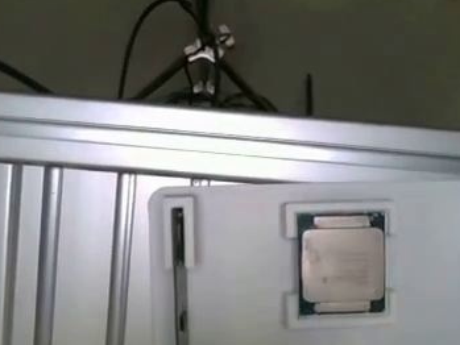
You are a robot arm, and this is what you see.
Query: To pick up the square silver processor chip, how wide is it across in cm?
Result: 4.2
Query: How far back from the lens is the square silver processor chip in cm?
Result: 26.2
